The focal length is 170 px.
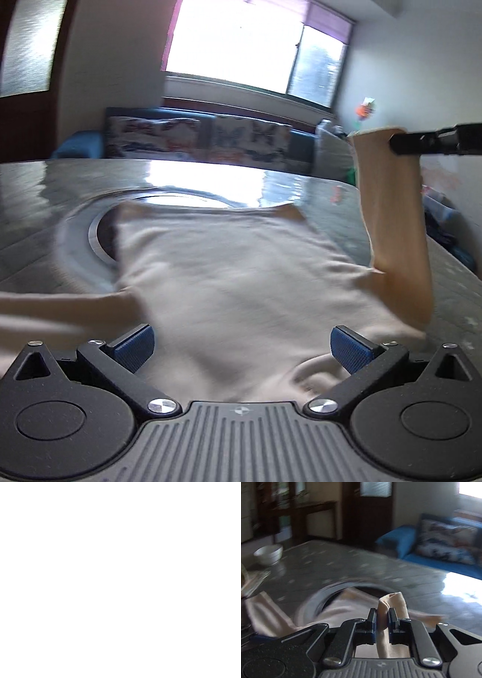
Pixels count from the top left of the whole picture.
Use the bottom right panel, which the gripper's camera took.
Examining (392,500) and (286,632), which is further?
(392,500)

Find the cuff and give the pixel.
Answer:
(393, 603)

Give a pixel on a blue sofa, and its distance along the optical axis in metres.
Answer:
[464, 568], 1.323 metres

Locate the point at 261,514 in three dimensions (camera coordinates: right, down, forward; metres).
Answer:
(-2.721, -1.663, 3.609)

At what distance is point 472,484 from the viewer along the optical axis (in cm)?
180.3

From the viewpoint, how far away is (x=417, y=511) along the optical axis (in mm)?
1839

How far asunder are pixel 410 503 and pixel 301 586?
1.810 m

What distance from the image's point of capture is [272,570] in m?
0.617

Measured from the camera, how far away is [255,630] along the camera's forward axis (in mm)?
336

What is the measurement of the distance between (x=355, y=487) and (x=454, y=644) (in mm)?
2737

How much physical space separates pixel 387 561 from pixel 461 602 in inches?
13.69

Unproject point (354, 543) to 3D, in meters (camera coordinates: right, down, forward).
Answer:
(-0.112, -0.555, 2.546)

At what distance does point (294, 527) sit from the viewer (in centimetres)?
284.3

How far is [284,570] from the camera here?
0.616 meters

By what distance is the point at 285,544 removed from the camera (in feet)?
9.861

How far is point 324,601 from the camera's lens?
457 millimetres

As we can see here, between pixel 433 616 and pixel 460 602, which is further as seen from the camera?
pixel 460 602

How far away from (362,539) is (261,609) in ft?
7.697

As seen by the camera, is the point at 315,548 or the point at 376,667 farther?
the point at 315,548

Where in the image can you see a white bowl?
(268, 552)
